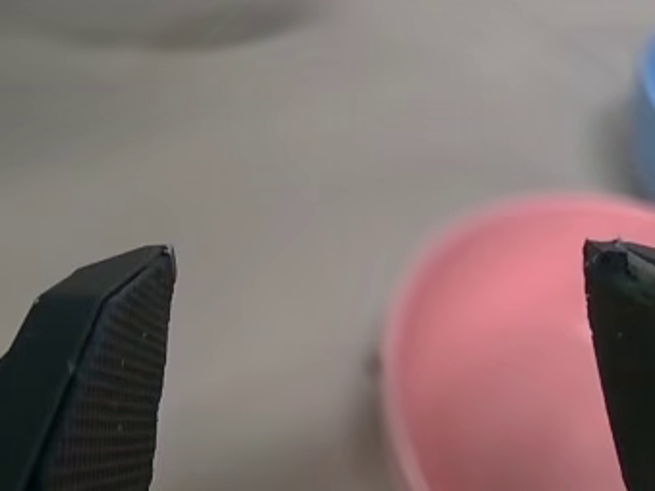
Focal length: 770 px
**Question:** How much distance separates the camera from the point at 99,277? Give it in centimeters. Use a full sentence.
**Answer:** The camera's distance to the point at 99,277 comes out to 9 centimetres.

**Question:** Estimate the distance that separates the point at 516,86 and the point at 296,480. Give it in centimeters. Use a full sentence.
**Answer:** The distance from the point at 516,86 to the point at 296,480 is 21 centimetres.

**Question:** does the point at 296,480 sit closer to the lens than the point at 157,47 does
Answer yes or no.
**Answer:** yes

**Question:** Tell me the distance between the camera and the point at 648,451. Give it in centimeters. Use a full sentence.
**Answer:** The camera sees the point at 648,451 at a depth of 8 centimetres.

